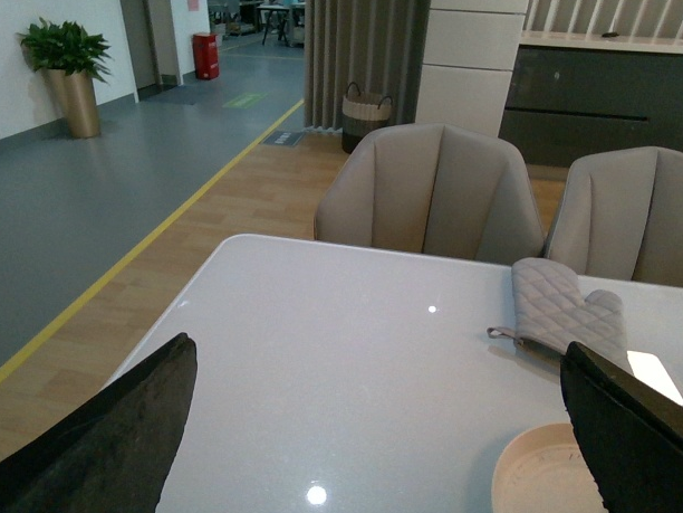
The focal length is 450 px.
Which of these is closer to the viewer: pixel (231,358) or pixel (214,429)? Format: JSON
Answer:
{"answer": "pixel (214,429)"}
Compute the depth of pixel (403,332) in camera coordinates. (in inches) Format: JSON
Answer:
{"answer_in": 25.1}
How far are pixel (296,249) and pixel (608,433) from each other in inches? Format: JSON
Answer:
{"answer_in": 30.3}
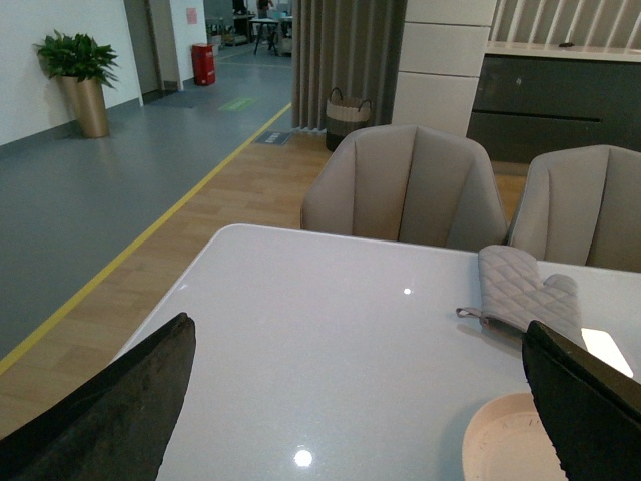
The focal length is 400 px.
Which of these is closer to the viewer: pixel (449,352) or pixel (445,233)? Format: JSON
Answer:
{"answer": "pixel (449,352)"}
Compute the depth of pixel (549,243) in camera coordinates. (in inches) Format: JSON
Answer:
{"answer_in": 34.3}
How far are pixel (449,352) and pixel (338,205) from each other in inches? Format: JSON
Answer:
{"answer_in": 17.2}
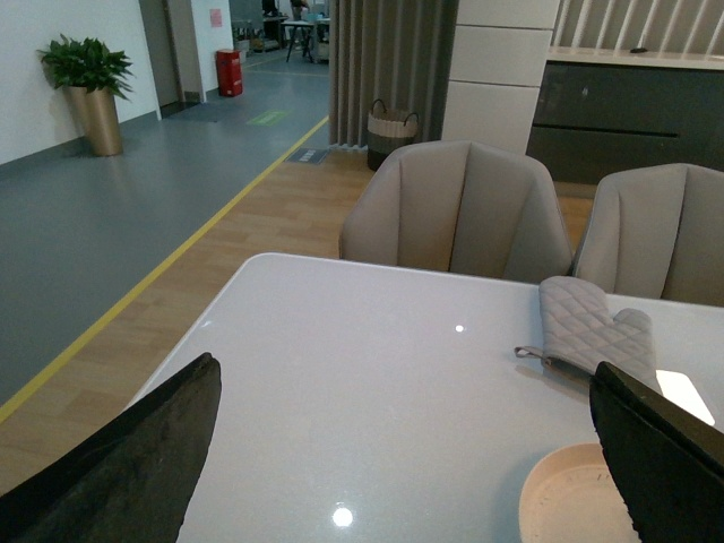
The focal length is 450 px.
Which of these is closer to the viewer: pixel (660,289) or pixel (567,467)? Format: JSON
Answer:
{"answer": "pixel (567,467)"}
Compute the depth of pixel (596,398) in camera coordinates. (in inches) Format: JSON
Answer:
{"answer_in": 3.9}
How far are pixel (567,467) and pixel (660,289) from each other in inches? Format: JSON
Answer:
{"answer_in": 23.6}
